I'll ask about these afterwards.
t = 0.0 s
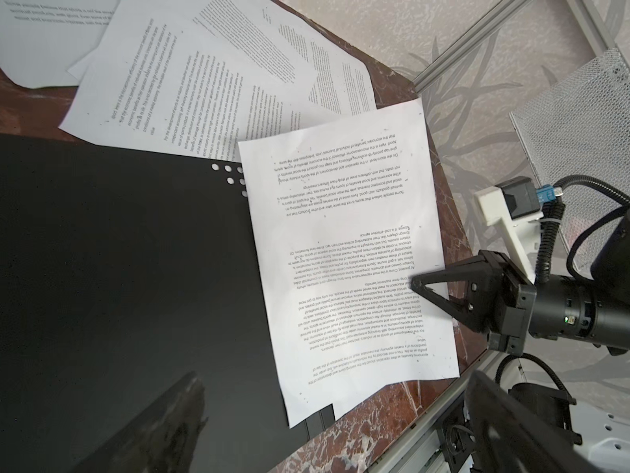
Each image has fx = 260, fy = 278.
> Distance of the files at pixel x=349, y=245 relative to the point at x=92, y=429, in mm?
253 millimetres.
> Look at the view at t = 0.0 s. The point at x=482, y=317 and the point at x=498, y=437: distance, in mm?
219 millimetres.
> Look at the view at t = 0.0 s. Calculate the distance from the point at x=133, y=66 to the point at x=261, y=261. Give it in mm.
237 millimetres.
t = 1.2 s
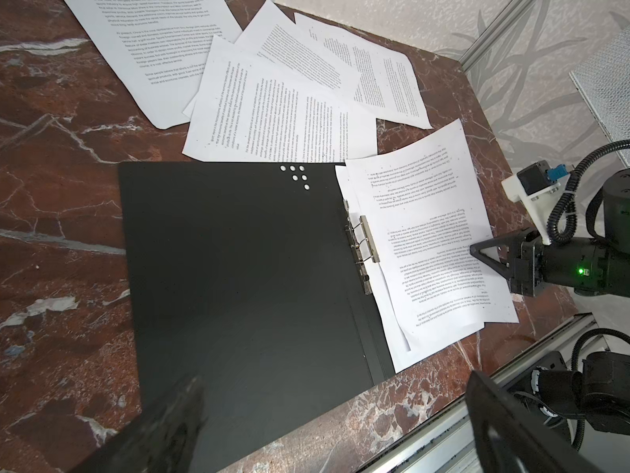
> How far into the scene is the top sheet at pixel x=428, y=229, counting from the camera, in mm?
414 millimetres.
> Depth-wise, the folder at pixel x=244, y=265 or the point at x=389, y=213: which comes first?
The folder at pixel x=244, y=265.
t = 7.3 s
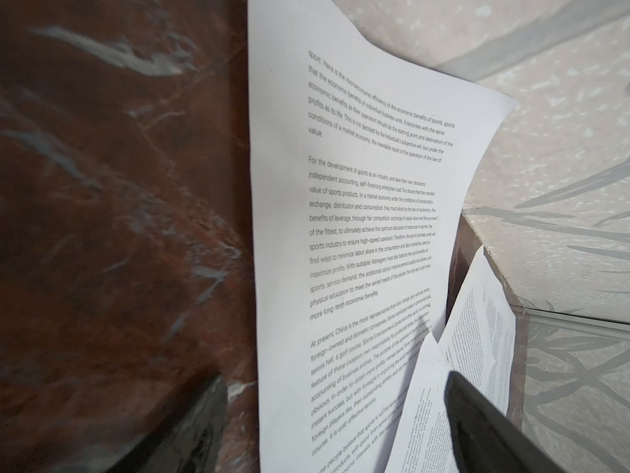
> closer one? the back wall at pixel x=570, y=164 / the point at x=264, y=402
The point at x=264, y=402.
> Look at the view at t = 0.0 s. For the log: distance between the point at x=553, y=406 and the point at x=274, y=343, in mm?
394 millimetres.
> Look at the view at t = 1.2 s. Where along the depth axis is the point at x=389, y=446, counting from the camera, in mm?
320 millimetres.
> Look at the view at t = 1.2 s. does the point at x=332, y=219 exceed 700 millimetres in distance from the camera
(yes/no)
No.
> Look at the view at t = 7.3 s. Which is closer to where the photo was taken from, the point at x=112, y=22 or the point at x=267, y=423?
The point at x=112, y=22.
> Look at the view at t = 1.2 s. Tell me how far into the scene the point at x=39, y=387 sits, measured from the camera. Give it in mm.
232 millimetres.
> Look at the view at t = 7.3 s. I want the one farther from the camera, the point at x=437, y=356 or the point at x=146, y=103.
The point at x=437, y=356.
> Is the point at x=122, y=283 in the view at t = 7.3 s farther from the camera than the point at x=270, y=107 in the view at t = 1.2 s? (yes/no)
No.
